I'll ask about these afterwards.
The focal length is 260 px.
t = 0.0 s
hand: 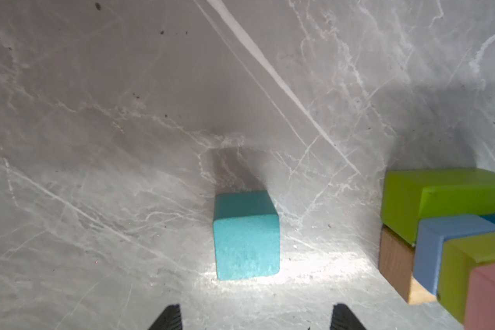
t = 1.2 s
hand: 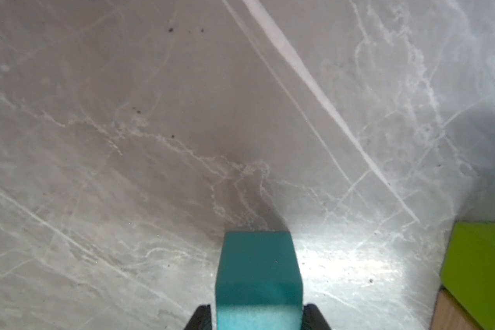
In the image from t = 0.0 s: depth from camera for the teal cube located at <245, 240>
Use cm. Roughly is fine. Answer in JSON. {"estimate_cm": 12}
